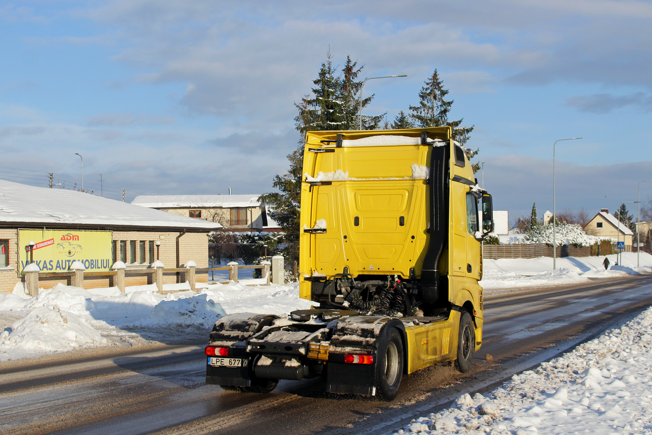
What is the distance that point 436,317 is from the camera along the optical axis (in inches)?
316

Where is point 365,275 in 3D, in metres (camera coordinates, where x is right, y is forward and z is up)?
(0.58, 8.34, -0.86)

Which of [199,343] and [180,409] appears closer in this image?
[180,409]

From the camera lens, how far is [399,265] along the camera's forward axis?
318 inches

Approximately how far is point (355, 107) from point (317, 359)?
2665 cm

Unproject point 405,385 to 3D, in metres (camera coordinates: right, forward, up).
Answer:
(1.06, 7.57, -2.24)

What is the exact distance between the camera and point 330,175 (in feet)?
28.3

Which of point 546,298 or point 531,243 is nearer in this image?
point 546,298

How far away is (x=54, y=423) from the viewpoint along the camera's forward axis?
18.8 feet

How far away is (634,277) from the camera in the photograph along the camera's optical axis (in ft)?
141

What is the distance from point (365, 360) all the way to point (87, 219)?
19732 millimetres

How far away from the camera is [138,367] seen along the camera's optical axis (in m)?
8.80

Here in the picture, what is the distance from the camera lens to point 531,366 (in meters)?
8.87

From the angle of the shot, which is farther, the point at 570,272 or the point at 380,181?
the point at 570,272

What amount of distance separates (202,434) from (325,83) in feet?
86.2

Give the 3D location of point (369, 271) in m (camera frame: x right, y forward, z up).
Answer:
(0.63, 8.18, -0.78)

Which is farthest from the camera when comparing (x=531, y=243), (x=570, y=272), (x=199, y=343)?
(x=531, y=243)

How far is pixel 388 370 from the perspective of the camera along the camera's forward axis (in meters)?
6.41

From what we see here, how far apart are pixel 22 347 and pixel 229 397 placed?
5386mm

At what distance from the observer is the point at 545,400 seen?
18.7 feet

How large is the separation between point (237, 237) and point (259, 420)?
4485 centimetres

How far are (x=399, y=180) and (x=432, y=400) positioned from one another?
10.3 ft

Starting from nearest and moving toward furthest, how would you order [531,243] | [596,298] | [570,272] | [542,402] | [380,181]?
[542,402]
[380,181]
[596,298]
[570,272]
[531,243]
